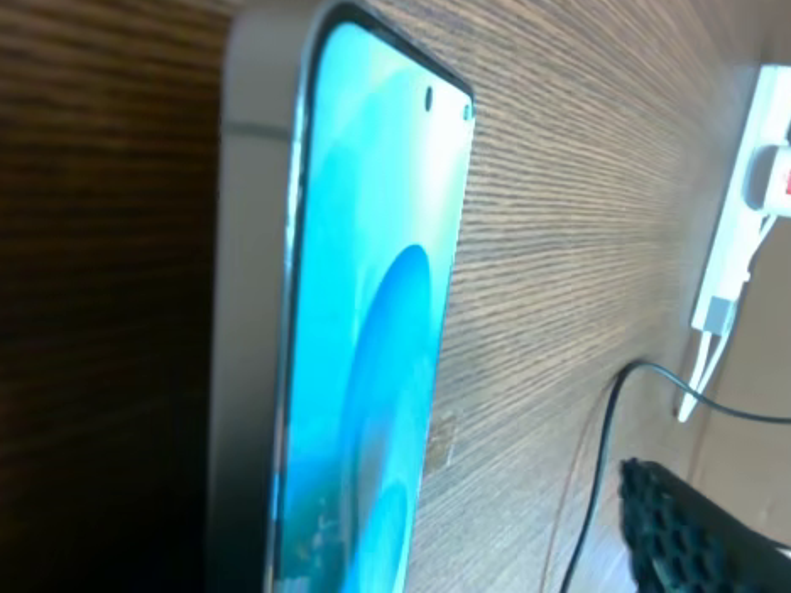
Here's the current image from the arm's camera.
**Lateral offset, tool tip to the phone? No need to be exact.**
Estimate: 1cm left.

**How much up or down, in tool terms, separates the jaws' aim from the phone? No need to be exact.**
The phone is 6cm up.

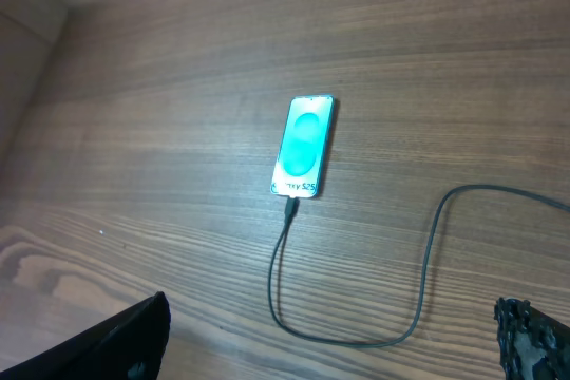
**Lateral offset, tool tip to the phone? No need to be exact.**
Estimate: 5cm left.

